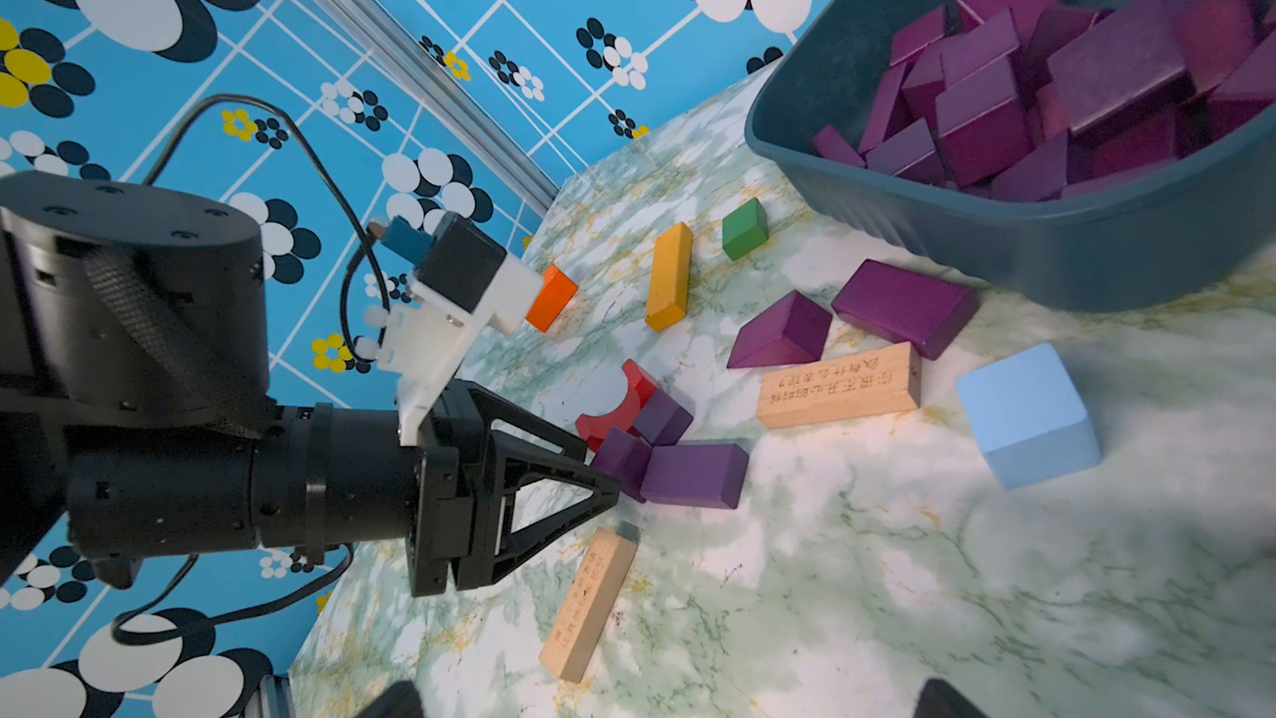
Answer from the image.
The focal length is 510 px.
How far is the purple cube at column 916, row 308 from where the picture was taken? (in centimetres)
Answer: 22.1 centimetres.
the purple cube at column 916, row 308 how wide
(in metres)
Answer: 0.031 metres.
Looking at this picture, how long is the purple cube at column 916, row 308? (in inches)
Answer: 2.2 inches.
